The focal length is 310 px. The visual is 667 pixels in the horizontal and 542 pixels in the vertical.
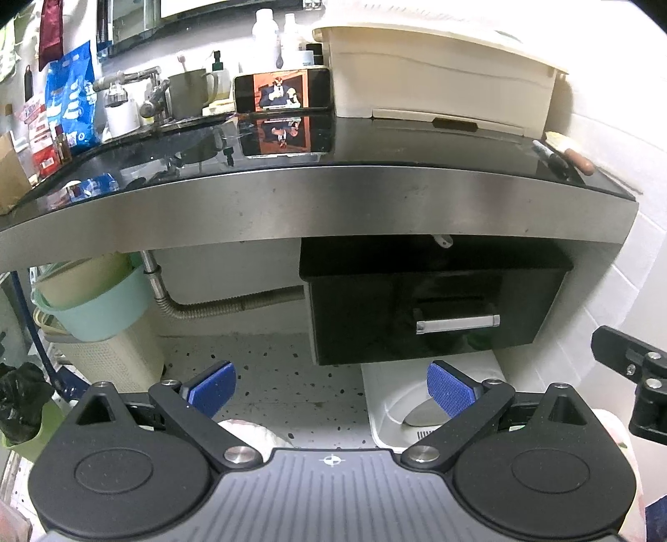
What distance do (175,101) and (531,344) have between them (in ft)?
3.186

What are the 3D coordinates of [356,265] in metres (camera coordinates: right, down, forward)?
(0.032, -0.033, 0.431)

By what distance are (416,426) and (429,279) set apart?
39.6 cm

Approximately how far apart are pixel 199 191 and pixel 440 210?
0.743 ft

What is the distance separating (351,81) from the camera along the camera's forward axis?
1.237ft

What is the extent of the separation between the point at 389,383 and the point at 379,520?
0.635 meters

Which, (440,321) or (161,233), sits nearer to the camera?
(161,233)

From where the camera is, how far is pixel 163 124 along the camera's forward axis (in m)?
0.569

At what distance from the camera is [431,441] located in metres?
0.066

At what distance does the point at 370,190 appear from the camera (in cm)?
26.2

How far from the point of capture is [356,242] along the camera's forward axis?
1.551ft

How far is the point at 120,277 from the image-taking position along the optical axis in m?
0.583

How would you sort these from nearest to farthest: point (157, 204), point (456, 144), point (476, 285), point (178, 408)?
point (178, 408)
point (157, 204)
point (456, 144)
point (476, 285)

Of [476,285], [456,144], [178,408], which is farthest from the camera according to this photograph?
[476,285]

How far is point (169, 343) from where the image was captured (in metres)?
1.095

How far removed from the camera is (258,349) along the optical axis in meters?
1.078

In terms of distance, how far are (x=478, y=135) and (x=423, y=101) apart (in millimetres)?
99

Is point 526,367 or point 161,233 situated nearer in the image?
point 161,233

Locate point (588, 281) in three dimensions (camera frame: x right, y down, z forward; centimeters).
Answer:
(43.6, -1.3, 39.6)

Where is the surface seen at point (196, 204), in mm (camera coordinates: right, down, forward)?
(-128, -79, 261)

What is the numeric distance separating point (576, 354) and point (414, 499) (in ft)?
1.906

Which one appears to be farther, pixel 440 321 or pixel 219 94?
pixel 219 94

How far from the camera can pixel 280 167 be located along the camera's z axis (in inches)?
9.71
